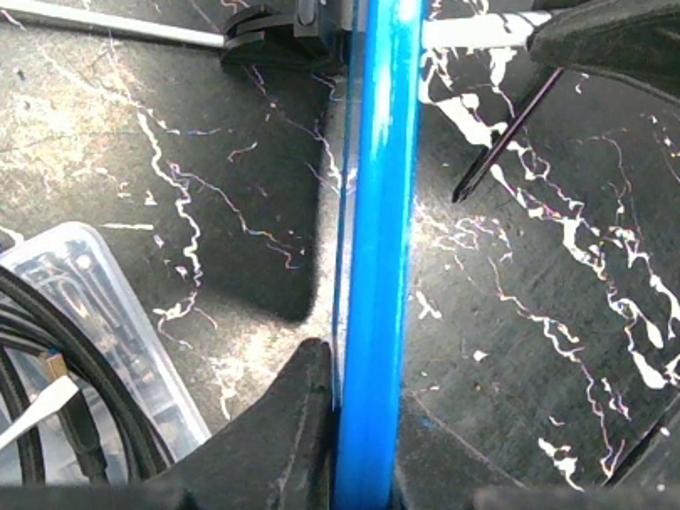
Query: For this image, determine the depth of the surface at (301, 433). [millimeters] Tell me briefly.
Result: The surface at (301, 433) sits 94 millimeters from the camera.
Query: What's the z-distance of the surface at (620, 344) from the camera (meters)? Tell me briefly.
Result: From the lens, the surface at (620, 344) is about 0.349 meters away.
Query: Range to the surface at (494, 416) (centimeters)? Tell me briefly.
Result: In this image, the depth of the surface at (494, 416) is roughly 32.6 centimeters.
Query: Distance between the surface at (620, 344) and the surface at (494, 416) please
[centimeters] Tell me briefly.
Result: The surface at (494, 416) lies at a distance from the surface at (620, 344) of about 7.6 centimeters.
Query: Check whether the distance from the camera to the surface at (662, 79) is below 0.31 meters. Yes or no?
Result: yes
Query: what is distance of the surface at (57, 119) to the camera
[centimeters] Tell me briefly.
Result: The surface at (57, 119) has a depth from the camera of 26.4 centimeters.
